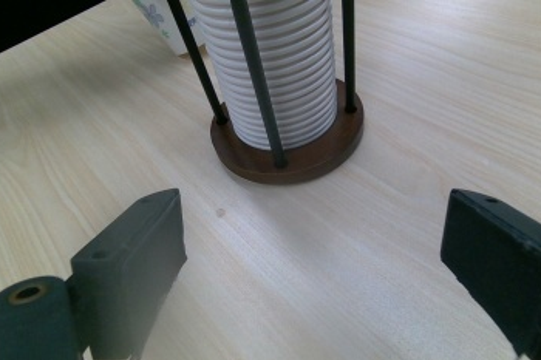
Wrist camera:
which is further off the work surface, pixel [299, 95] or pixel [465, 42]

It's pixel [299, 95].

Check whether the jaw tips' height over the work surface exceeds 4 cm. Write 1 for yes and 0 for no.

1

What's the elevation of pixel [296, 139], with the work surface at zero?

Its height is 1.9 cm.

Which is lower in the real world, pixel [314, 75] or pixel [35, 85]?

It's pixel [35, 85].

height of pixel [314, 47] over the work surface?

It's 7.1 cm up.

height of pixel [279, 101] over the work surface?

It's 4.9 cm up.

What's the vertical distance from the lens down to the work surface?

The camera is at 16.6 cm.

